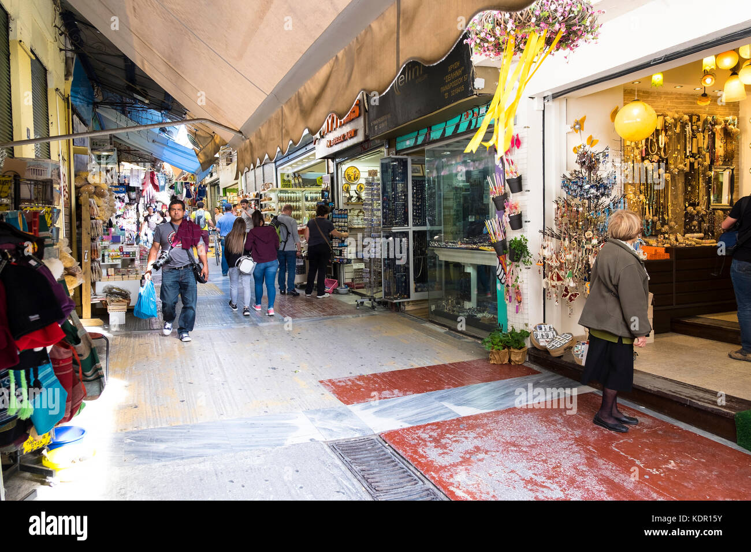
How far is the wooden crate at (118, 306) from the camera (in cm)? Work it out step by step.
Edge pixels: (107, 307), (127, 306)
Actual size ≈ 31.0 cm
Size in pixels = √((127 - 107)² + (307 - 306)²) = 20 px
Focal length ≈ 540 px
Distance = focal length × actual size / size in pixels = 540 × 31.0 / 20 = 837.0 cm
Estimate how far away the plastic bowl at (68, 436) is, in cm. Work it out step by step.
Edge pixels: (47, 445), (85, 433)
Actual size ≈ 27.4 cm
Size in pixels = √((85 - 47)² + (445 - 433)²) = 40 px
Distance = focal length × actual size / size in pixels = 540 × 27.4 / 40 = 369.9 cm
